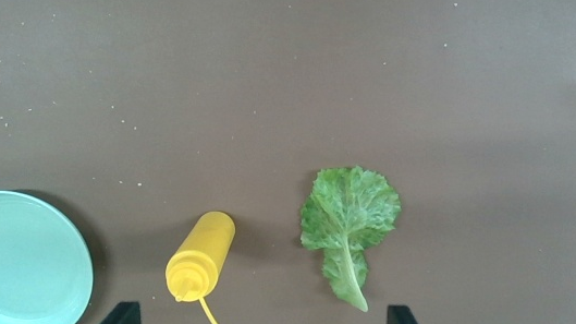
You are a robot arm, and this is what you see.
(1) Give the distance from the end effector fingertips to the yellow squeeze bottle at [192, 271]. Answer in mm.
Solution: The gap is 222 mm.
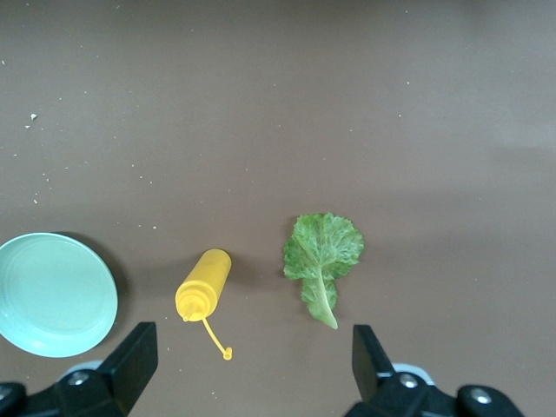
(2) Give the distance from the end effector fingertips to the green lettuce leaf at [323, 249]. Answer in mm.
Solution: The gap is 340 mm.
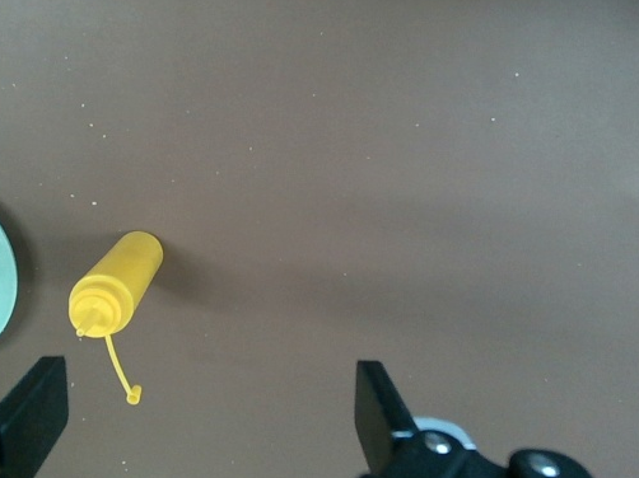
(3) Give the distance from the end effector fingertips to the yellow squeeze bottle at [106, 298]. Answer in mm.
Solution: The gap is 211 mm.
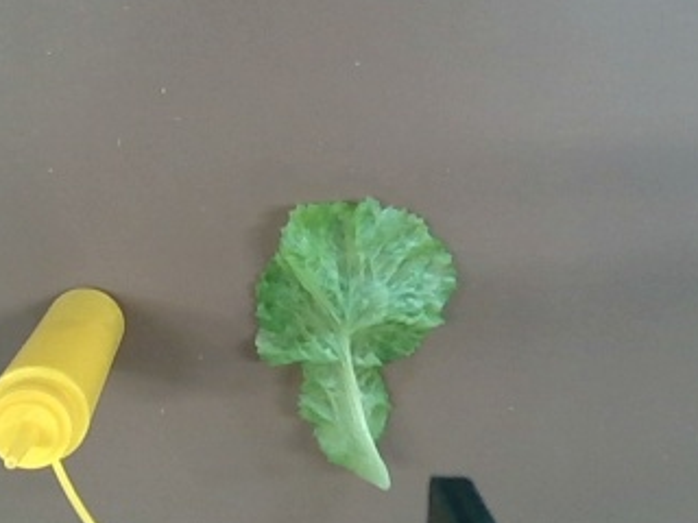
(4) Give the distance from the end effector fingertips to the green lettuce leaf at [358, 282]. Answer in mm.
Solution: The gap is 343 mm.
